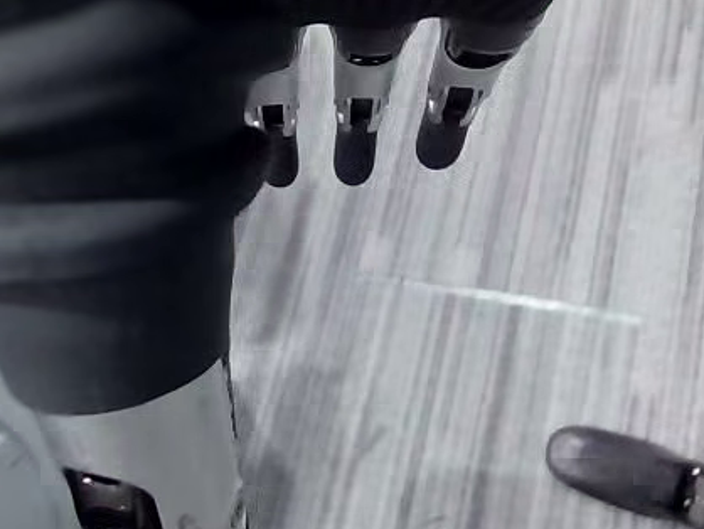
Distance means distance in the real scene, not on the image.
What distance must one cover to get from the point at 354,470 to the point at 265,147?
0.592m

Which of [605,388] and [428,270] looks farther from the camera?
[428,270]

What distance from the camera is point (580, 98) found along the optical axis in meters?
0.673

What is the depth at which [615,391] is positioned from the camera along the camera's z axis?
0.552 meters

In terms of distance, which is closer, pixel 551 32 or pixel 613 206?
pixel 613 206

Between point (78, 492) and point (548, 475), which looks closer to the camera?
point (78, 492)

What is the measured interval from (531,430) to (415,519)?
0.526ft

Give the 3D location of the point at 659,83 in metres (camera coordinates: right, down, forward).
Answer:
(0.361, -0.213, 0.651)

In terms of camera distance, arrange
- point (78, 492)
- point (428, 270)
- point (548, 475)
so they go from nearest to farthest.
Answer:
point (78, 492)
point (548, 475)
point (428, 270)

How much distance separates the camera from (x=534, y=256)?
62.1 cm

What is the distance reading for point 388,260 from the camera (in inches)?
26.34

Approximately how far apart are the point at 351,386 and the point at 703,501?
1.161ft

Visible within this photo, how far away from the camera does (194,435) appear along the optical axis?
0.193ft

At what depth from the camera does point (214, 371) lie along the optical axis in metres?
0.059

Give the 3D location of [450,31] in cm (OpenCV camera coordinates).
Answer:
(1.9, -4.7, 10.7)

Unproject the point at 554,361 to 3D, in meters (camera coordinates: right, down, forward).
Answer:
(0.220, 0.107, 0.577)

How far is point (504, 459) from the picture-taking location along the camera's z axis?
556 millimetres

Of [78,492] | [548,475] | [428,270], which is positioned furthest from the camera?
[428,270]

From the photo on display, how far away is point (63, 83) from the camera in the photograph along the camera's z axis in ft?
0.136

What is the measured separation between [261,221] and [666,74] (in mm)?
539

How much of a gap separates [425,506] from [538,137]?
18.33 inches

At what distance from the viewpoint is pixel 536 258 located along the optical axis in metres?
0.619

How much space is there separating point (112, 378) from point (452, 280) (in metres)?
0.604
